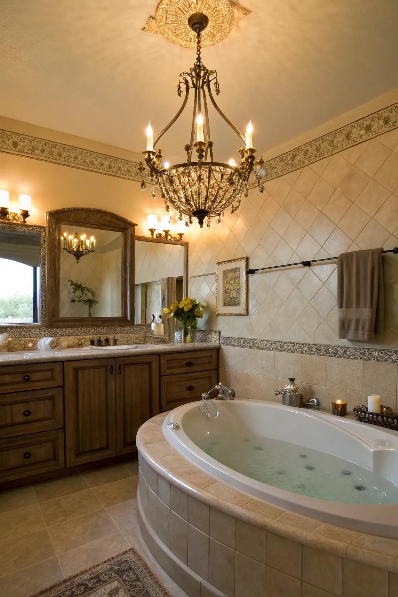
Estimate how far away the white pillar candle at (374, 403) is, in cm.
208.6
